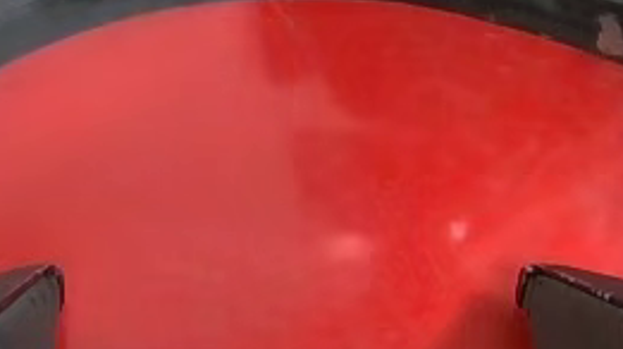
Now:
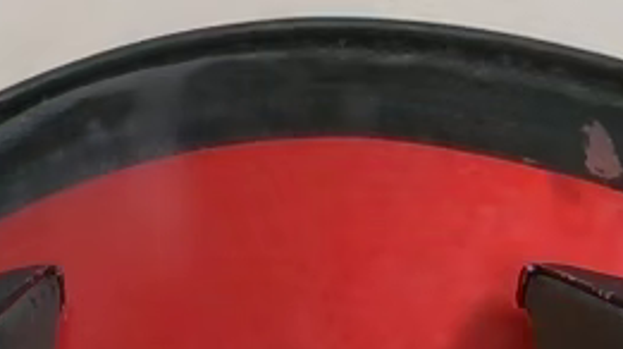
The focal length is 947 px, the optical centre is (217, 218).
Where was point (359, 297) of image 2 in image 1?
moved
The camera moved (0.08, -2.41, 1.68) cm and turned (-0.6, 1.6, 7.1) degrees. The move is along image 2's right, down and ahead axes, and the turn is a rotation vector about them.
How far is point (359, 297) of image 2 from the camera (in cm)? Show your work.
In image 1: it moved, so can't triangulate
Depth ≈ 11.5 cm
